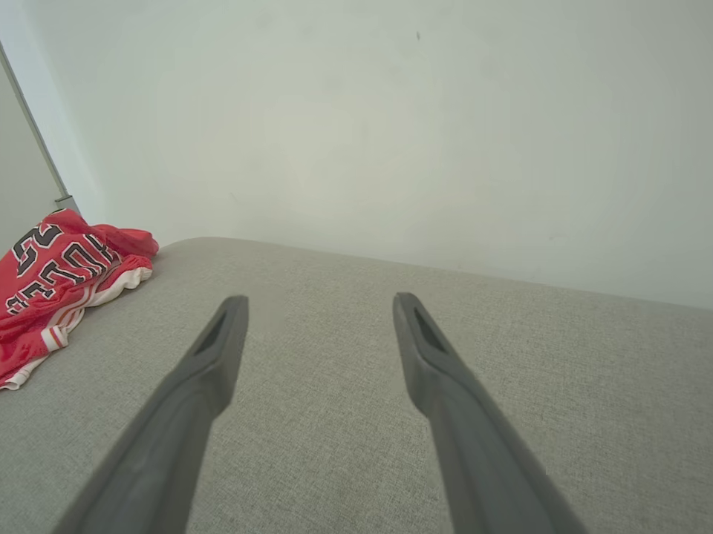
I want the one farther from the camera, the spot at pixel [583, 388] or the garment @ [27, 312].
The farther one is the garment @ [27, 312].
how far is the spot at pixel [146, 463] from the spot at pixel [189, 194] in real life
83.5 cm or so.
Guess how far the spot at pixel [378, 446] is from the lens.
Around 21.5 cm.
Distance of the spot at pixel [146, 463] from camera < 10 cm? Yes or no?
Yes
